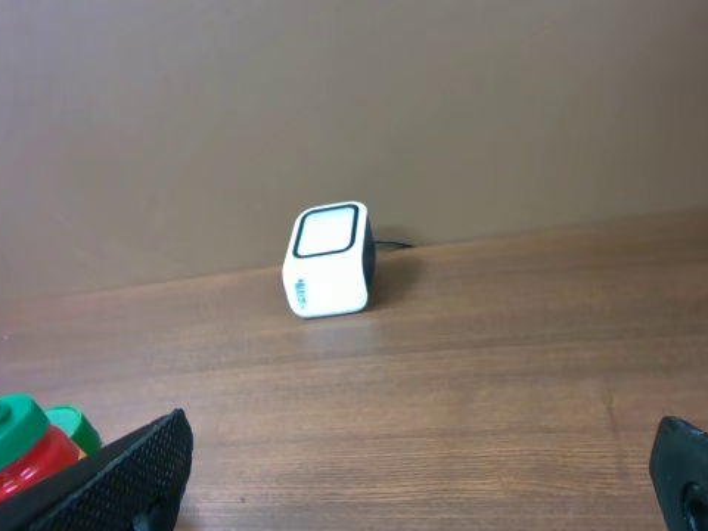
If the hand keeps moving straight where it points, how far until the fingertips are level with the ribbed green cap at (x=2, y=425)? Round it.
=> Roughly 12 cm.
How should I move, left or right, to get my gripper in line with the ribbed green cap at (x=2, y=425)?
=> I'd say left.
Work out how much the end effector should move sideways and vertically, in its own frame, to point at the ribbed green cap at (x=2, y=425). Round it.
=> Shift 23 cm to the left and 11 cm down.
